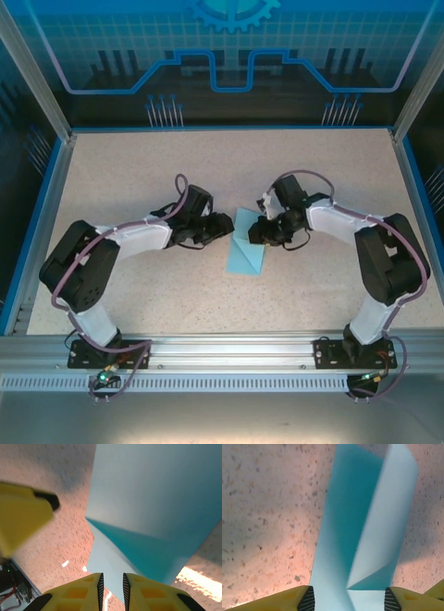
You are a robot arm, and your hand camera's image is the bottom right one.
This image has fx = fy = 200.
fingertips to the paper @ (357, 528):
7.4 centimeters
